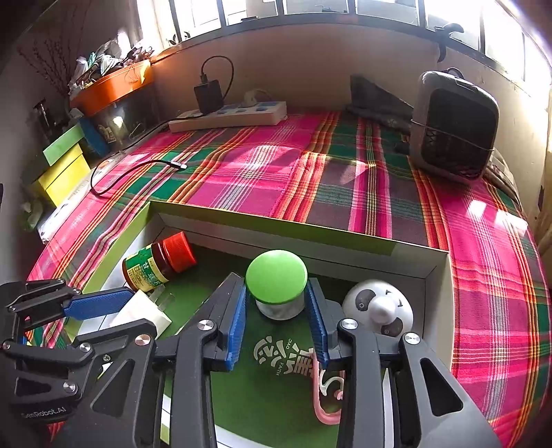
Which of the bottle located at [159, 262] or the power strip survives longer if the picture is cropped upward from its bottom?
The power strip

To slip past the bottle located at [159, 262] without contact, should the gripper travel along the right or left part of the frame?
Right

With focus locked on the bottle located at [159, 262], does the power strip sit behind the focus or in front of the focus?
Behind the focus

